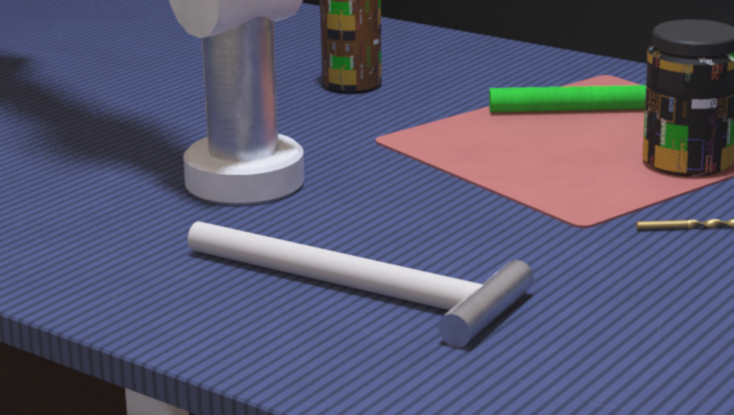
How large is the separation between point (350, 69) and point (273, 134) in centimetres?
28.6

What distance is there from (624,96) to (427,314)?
51.2 centimetres

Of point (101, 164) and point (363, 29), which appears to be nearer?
point (101, 164)

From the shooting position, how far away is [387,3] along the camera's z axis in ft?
7.368

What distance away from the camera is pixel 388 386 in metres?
1.131

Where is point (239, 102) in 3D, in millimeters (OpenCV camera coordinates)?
(-114, -94, 1437)

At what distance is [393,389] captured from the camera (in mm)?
1127

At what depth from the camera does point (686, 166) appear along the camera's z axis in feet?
4.864

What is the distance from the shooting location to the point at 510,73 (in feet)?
5.932

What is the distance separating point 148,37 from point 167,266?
695 millimetres

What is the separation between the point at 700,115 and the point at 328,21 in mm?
447

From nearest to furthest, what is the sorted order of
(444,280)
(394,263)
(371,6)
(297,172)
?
(444,280) < (394,263) < (297,172) < (371,6)

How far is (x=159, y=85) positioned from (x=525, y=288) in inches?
26.48

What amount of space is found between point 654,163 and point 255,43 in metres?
0.390

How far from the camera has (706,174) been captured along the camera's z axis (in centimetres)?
148.9

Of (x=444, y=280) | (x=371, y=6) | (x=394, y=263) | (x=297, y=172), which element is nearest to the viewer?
(x=444, y=280)

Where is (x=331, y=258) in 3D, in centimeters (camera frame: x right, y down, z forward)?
(-2.8, 4.1, 128.0)

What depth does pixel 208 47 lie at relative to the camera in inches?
56.32

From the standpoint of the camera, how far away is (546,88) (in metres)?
1.663

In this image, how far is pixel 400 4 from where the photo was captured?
2.233 metres

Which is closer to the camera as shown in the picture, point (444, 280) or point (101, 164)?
point (444, 280)

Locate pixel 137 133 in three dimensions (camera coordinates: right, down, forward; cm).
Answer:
(-23.4, -7.5, 163.9)

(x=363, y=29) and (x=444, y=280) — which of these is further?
(x=363, y=29)
